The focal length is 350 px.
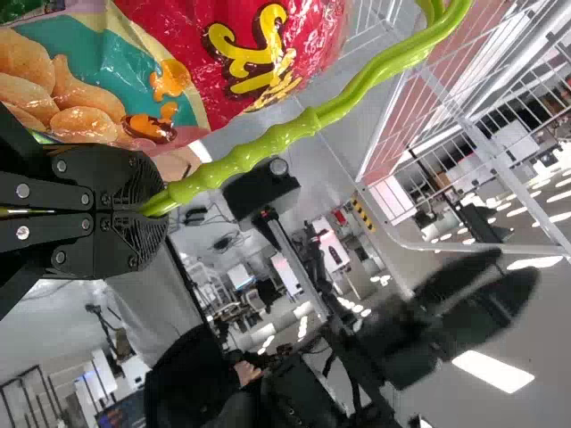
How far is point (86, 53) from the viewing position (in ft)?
0.48

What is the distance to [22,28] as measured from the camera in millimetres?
140

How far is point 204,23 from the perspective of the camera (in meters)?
0.15

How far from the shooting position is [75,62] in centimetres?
14.6

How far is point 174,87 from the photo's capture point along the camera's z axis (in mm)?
172

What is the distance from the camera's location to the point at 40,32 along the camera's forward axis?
14.1 centimetres

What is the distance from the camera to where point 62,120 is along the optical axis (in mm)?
156

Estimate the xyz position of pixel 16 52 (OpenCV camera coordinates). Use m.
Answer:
(-0.108, -0.064, 0.140)

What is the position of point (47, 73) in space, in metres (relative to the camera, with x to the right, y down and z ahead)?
(-0.099, -0.058, 0.145)

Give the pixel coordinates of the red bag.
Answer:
[260,53]

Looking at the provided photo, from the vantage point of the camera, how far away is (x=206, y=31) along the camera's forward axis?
0.15 m

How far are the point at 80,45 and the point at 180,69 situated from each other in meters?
0.04
